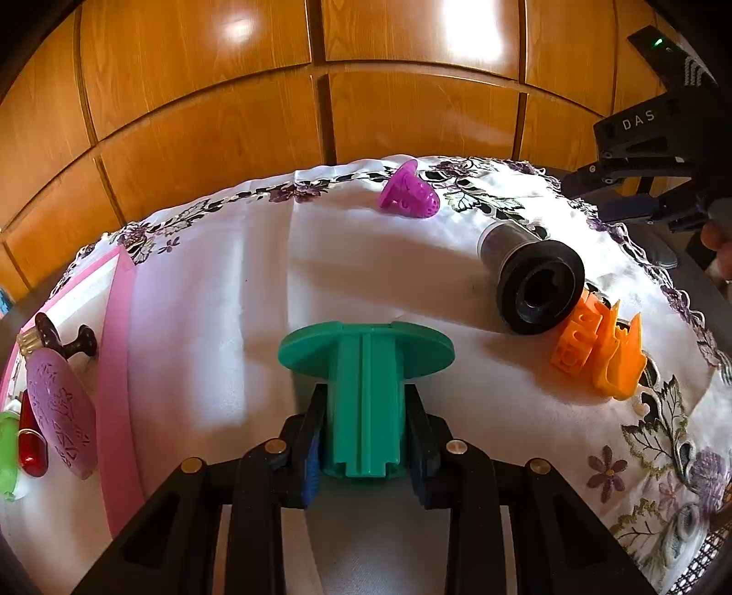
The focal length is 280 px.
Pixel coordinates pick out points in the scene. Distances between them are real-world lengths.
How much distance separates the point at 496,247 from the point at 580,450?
0.120 m

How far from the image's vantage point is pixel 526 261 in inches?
4.65

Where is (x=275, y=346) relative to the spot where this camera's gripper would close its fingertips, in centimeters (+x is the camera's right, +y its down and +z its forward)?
(-4.6, -2.1, 1.2)

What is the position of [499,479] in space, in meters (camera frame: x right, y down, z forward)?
(0.039, 0.046, 0.065)

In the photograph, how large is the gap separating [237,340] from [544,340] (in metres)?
0.175

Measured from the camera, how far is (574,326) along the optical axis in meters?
0.121

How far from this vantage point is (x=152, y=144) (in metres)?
0.272

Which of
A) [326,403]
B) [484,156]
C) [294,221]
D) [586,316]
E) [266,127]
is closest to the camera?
[326,403]

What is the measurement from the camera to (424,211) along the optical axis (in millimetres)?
229

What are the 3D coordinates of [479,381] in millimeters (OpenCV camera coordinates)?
(56, 30, 127)

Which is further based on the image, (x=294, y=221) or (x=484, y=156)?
(x=484, y=156)

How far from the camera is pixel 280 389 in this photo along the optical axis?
125 mm

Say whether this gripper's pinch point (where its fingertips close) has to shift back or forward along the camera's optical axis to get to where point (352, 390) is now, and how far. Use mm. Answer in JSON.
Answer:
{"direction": "back", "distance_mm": 41}

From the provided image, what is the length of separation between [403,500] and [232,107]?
0.467 m

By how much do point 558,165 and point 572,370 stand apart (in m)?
0.638

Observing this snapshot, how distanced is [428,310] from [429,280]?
2.7 cm

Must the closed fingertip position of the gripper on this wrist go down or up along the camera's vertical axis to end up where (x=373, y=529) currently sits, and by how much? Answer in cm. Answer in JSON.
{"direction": "down", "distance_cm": 4.2}

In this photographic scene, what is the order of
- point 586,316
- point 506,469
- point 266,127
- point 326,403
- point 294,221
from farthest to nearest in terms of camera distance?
point 266,127 > point 294,221 > point 586,316 > point 326,403 > point 506,469

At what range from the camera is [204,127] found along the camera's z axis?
0.291m

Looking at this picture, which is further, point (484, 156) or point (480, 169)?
point (484, 156)

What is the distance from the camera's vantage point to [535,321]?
13.6 cm

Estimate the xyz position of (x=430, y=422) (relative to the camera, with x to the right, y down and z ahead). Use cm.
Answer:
(2.3, 3.5, 8.9)

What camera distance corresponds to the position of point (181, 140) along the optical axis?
0.290 meters

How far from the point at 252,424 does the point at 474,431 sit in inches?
3.84

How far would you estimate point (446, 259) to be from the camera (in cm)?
19.4

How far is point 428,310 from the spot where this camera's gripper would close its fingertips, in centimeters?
6.3

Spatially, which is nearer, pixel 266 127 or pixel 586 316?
pixel 586 316
